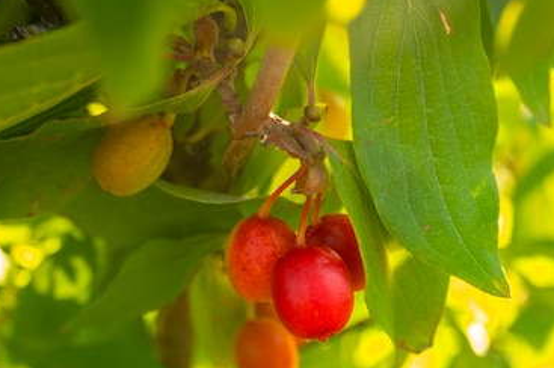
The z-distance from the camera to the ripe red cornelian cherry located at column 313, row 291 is 26.2 centimeters.
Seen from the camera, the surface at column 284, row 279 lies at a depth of 26.4 centimeters.
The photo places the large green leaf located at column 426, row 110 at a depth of 25.9 centimeters.
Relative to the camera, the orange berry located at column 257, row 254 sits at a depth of 27.2 centimeters.
